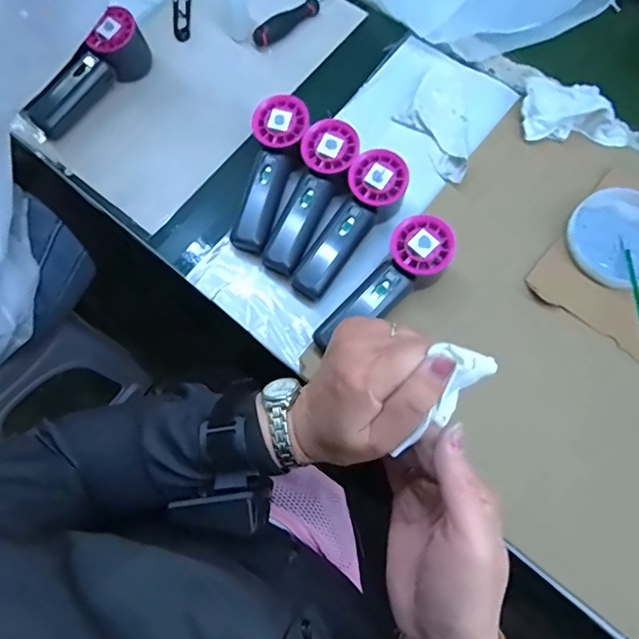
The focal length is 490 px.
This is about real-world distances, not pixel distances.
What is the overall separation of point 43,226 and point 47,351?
23.4cm

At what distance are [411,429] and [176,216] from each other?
1.174 ft

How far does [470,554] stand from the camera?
0.25 metres

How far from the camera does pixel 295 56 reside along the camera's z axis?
58.4 centimetres

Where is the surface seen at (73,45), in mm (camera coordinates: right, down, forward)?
(-233, -259, 459)

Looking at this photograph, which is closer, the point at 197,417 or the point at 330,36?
the point at 197,417

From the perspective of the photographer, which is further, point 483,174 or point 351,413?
point 483,174

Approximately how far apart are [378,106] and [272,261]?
0.23 metres

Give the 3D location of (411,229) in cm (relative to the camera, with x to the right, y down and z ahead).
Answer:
(8.3, -8.2, 44.8)

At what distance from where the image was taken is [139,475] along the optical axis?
35.3 cm

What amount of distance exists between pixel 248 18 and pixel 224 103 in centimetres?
11.2

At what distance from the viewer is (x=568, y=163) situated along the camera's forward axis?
1.741ft

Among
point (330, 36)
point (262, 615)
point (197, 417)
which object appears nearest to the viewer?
point (262, 615)

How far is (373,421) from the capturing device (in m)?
0.28

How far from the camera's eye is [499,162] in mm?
535

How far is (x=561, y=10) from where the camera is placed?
1.974 feet

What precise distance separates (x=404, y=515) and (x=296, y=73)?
499 mm

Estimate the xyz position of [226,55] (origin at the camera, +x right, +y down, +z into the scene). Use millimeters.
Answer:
(-111, -314, 582)

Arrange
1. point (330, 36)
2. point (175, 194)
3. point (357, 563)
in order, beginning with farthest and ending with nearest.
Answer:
1. point (330, 36)
2. point (175, 194)
3. point (357, 563)

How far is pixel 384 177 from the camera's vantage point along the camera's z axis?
0.47 meters

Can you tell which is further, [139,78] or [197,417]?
[139,78]

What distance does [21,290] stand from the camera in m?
0.60

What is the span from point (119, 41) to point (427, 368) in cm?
49.8
